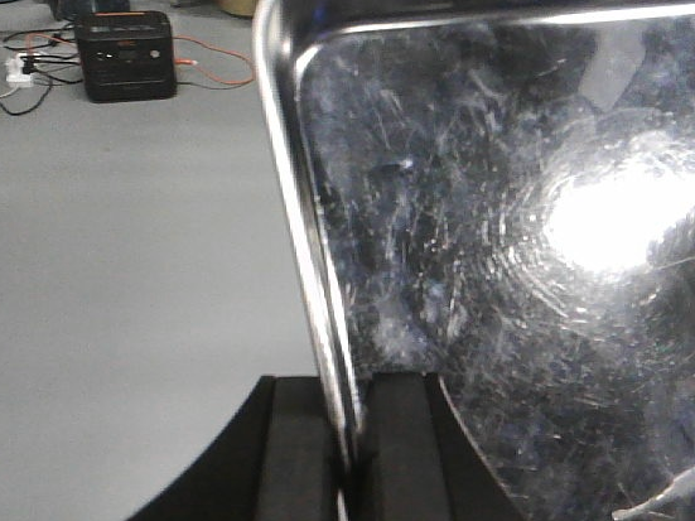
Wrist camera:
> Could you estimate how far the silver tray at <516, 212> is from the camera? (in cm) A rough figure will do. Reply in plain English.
Depth: 16 centimeters.
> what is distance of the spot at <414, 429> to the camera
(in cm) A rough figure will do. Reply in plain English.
Roughly 10 centimeters.
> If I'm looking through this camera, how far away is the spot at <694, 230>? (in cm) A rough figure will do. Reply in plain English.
The camera is 17 centimeters from the spot at <694, 230>.
